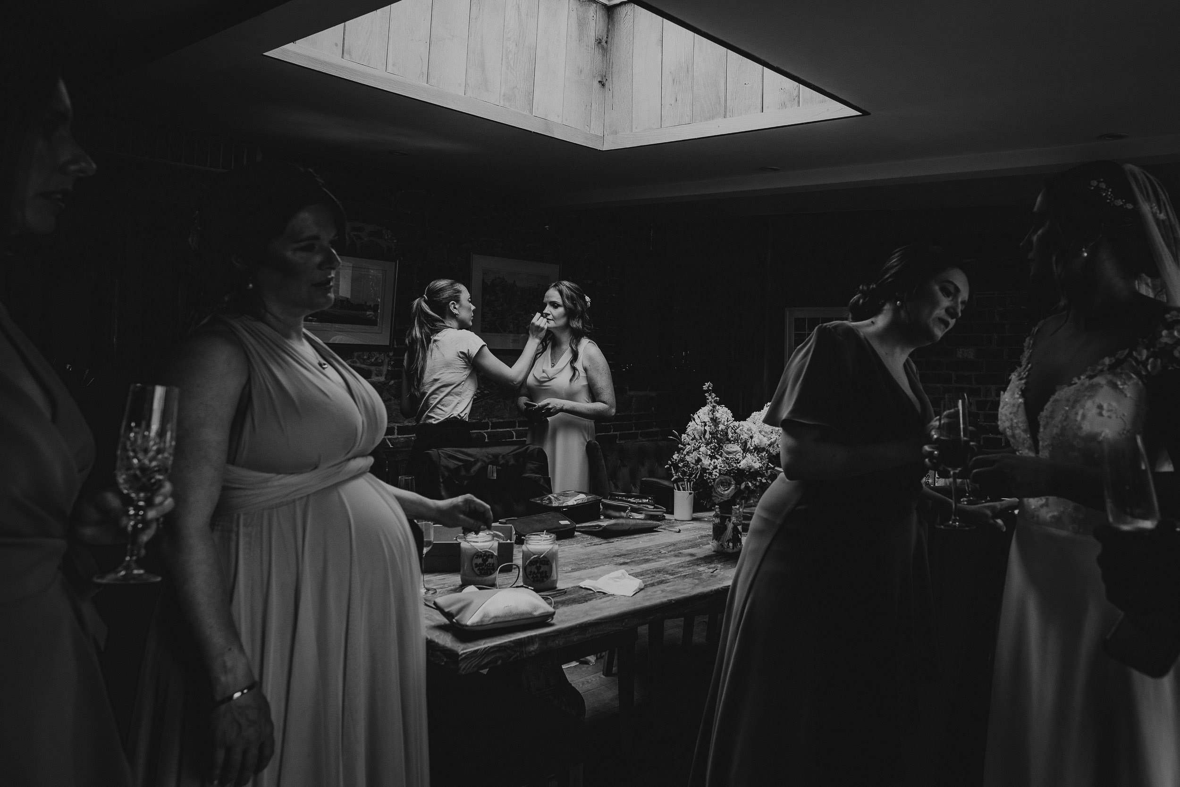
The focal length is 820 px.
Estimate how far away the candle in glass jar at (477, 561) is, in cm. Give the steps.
Endpoints: (486, 529), (486, 586)
True span ≈ 17.2 cm
Span in the image = 586 − 529 = 57 px
Distance from the camera = focal length × true span / span in the image = 820 × 17.2 / 57 = 247.4 cm
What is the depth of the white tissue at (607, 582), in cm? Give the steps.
Endpoints: (583, 581), (643, 588)
True span ≈ 19.2 cm
Span in the image = √((643 − 583)² + (588 − 581)²) = 60 px
Distance from the camera = focal length × true span / span in the image = 820 × 19.2 / 60 = 262.4 cm
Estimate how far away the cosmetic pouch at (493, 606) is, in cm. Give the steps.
Endpoints: (442, 614), (551, 602)
True span ≈ 28.5 cm
Span in the image = √((551 − 442)² + (614 − 602)²) = 110 px
Distance from the camera = focal length × true span / span in the image = 820 × 28.5 / 110 = 212.5 cm
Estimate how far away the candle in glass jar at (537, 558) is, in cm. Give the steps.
Endpoints: (541, 532), (538, 591)
True span ≈ 18.2 cm
Span in the image = √((541 − 538)² + (591 − 532)²) = 59 px
Distance from the camera = focal length × true span / span in the image = 820 × 18.2 / 59 = 252.9 cm
